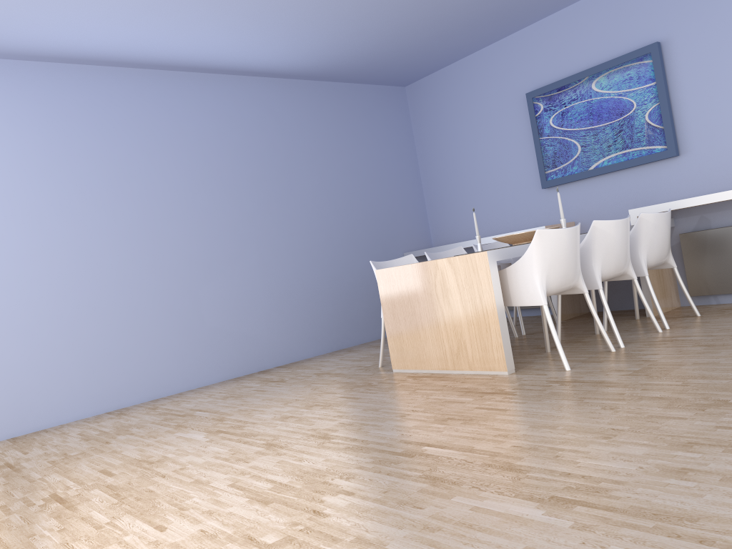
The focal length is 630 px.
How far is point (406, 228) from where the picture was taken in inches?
274

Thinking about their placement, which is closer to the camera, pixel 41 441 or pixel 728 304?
pixel 41 441

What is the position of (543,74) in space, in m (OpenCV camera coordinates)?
(1.63, -1.83, 5.81)

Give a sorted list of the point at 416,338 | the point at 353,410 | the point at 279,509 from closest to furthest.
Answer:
the point at 279,509 → the point at 353,410 → the point at 416,338

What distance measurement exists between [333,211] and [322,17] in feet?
6.59

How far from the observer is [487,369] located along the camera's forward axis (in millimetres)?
3736

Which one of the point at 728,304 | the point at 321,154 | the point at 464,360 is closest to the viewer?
the point at 464,360

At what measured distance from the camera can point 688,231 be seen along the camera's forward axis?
5021 millimetres

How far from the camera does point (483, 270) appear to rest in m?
3.65

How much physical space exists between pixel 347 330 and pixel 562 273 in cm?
304

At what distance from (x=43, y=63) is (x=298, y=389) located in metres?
3.12

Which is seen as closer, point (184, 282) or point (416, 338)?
point (416, 338)

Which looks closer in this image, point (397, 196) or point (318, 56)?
point (318, 56)

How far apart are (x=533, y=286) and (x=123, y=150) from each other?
3439 millimetres

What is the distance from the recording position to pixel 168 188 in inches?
209

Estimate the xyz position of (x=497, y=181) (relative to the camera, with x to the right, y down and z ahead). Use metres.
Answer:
(1.33, -0.94, 6.37)

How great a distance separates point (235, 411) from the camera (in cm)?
396

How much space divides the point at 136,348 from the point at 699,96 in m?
4.76

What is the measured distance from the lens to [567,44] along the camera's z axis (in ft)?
18.3

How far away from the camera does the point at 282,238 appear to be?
5.95 metres

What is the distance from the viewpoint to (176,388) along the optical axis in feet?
17.0

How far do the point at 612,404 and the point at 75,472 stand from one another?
253 centimetres

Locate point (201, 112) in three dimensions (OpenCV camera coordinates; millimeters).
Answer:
(-1446, -1421, 5564)
